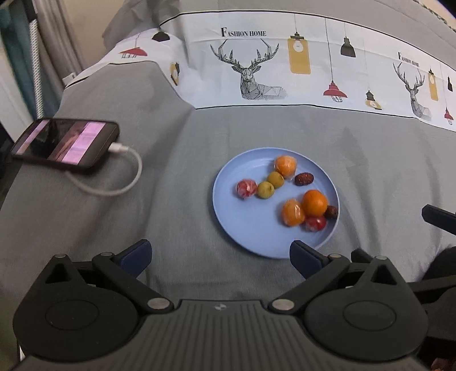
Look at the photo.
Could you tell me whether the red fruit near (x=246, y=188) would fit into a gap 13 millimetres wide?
No

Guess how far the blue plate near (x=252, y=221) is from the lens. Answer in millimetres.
309 millimetres

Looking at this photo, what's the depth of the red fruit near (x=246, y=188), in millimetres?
317 millimetres

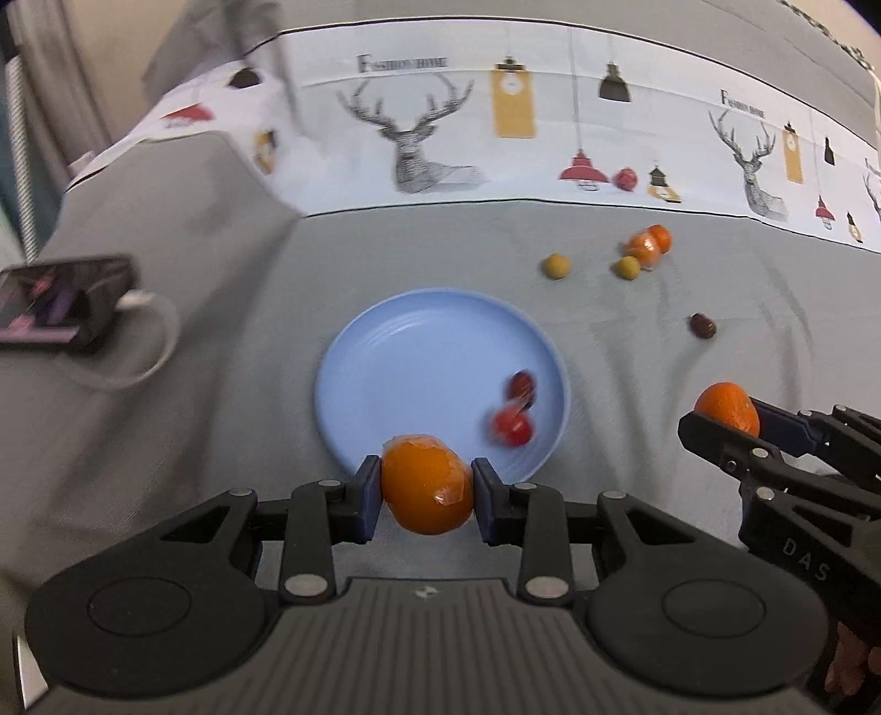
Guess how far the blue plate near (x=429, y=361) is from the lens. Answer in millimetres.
355 millimetres

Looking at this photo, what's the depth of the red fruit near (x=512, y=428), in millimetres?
299 millimetres

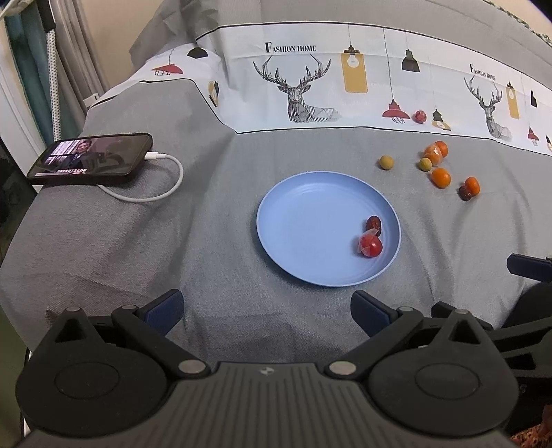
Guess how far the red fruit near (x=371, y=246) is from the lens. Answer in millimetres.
310 millimetres

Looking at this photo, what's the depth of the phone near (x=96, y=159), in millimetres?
223 millimetres

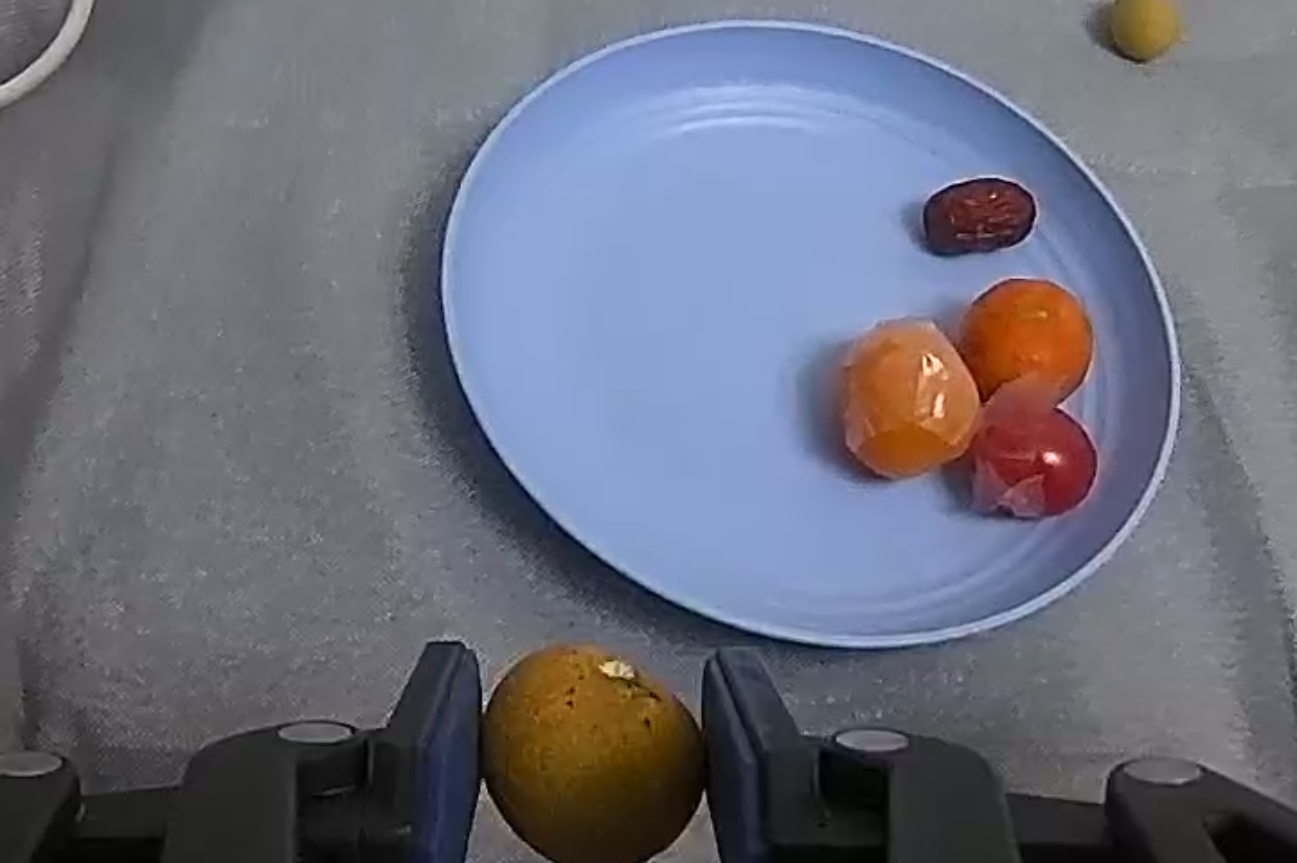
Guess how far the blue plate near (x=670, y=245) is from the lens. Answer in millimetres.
371 millimetres

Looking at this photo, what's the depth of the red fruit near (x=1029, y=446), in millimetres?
323 millimetres

